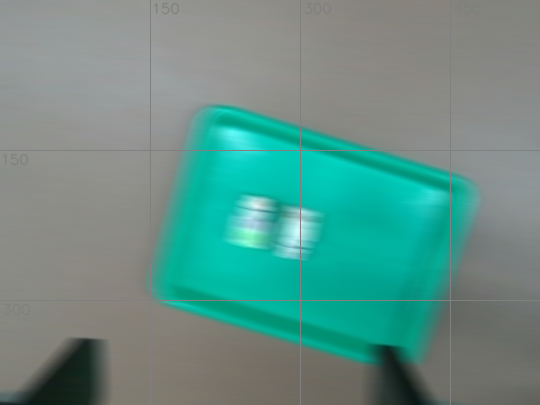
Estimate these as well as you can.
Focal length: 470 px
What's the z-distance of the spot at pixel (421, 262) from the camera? 59.3 centimeters.
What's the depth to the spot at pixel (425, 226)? 58.7 centimeters.
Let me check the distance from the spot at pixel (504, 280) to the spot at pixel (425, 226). 12.7 centimeters.
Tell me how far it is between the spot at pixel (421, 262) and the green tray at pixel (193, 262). 29.0 centimeters.
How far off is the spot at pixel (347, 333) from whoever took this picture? 60.4 centimeters.
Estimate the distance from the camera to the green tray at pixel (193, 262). 59.2 centimeters.
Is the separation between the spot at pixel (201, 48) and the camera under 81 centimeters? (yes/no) Yes.
